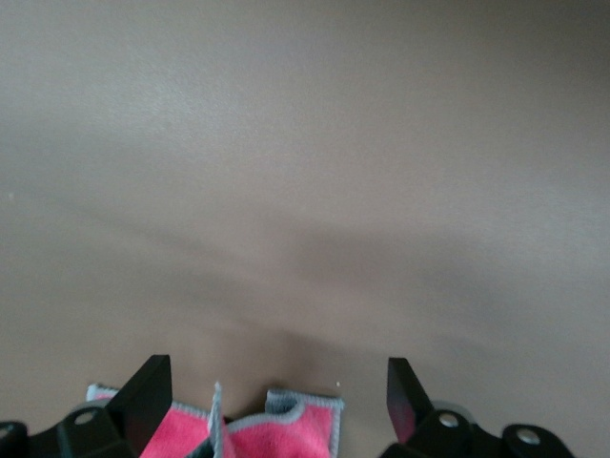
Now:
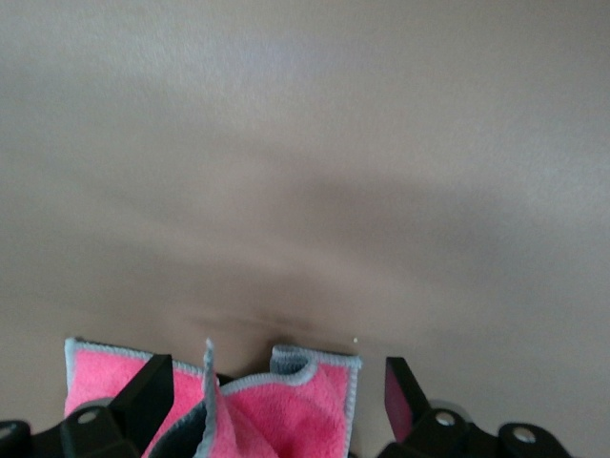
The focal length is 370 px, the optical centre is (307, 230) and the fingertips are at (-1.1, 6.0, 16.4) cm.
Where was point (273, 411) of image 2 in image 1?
[267, 448]
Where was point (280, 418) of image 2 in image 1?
[274, 454]
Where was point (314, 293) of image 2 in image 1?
[302, 343]
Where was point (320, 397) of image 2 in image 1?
[308, 434]
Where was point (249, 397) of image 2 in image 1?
[247, 435]
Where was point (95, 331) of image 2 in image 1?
[114, 378]
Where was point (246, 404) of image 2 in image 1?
[244, 442]
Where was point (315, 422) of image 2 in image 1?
[304, 457]
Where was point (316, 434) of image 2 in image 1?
out of view
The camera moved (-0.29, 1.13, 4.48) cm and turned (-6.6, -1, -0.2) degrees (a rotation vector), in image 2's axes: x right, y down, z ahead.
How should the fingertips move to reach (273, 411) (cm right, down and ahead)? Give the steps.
Same point in image 1: (267, 448)
Lens distortion: small
Without the rotation = (267, 448) rotated by (6.6, 1, 0.2) degrees = (275, 394)
Disparity in y = 394 - 411 = -17 px
Pixels from centre = 394 - 230 = 164 px
Depth = (focal length * move down - pixels from centre * move ahead) / disparity = (370 * 1.13 - 164 * 4.48) / (-17) = (418.1 - 734.72) / (-17) = -316.62 / (-17) = 18.6 cm
Right of the camera = (x - centre x) * depth / focal length = (273 - 307) * 18.6 / 370 = -1.7 cm
Down from the camera = (y - centre y) * depth / focal length = (411 - 230) * 18.6 / 370 = 9.1 cm
From the fingertips = (right, down, depth) - fingertips = (-1.7, 9.1, 18.6) - (-1.1, 6.0, 16.4) = (-0.6, 3.1, 2.2) cm
Would closing now pinch that exact spot? no
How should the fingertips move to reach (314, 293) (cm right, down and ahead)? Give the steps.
Same point in image 1: (302, 343)
Lens distortion: small
Without the rotation = (302, 343) rotated by (6.6, 1, 0.2) degrees = (308, 298)
Disparity in x = 308 - 314 = -6 px, too small to triangulate
Depth by eye ~ 19.7 cm
Right of the camera = (x - centre x) * depth / focal length = (314 - 307) * 19.7 / 370 = 0.4 cm
Down from the camera = (y - centre y) * depth / focal length = (293 - 230) * 19.7 / 370 = 3.4 cm
From the fingertips = (right, down, depth) - fingertips = (0.4, 3.4, 19.7) - (-1.1, 6.0, 16.4) = (1.5, -2.6, 3.3) cm
Would closing now pinch that exact spot? no
